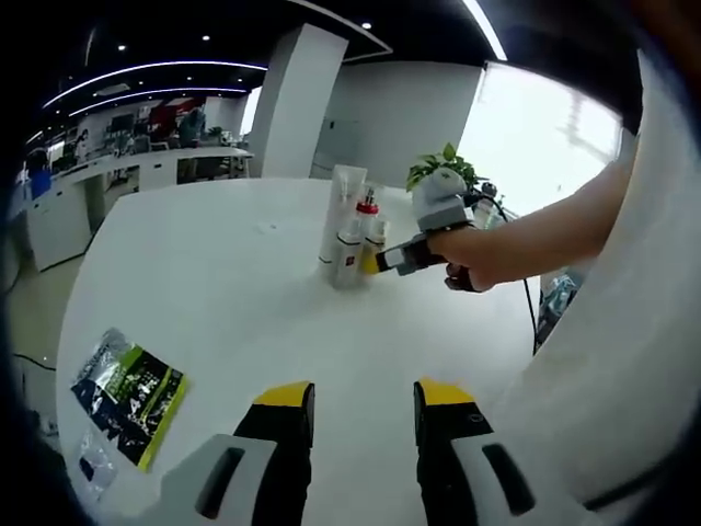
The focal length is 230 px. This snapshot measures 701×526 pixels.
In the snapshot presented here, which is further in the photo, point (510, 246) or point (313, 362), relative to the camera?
point (313, 362)

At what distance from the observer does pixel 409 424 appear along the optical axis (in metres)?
0.199

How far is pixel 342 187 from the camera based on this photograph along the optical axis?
308 mm

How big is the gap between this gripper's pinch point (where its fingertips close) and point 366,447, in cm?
11.4

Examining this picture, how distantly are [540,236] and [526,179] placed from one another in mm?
2376

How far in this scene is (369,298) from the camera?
0.370 meters

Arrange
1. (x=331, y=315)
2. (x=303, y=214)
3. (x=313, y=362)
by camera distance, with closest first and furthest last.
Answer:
(x=313, y=362), (x=331, y=315), (x=303, y=214)

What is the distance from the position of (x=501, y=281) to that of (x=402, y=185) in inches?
107.50

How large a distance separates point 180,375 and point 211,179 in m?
3.249

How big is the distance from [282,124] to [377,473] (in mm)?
2874

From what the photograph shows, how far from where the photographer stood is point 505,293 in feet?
1.791

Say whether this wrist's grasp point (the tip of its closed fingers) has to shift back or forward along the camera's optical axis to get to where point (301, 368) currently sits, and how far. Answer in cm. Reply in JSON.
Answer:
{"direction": "forward", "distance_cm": 10.6}

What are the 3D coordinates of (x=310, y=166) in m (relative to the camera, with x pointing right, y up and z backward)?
(-0.657, 1.455, -2.721)

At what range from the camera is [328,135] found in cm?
312.0

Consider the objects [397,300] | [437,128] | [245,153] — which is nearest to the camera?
[397,300]

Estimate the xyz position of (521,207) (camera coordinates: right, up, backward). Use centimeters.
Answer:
(164.4, 71.6, -187.1)

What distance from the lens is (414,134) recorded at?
7.773 ft

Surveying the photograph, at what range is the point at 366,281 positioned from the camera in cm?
41.2

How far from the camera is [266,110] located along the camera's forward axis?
6.594 feet

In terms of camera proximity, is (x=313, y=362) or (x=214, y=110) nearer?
(x=313, y=362)

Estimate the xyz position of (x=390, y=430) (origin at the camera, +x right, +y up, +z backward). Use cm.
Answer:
(2.9, -14.9, -19.1)

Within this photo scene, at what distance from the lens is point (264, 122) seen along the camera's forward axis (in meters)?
2.084

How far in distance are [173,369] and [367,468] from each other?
0.210 m

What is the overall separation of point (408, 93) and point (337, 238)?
9.914 ft

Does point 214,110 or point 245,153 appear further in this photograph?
point 214,110

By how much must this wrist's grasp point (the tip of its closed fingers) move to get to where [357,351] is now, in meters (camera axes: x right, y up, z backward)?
(-0.002, -0.039, -0.148)

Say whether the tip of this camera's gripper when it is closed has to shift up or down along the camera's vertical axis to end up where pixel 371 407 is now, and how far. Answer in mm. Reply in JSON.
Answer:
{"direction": "down", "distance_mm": 81}
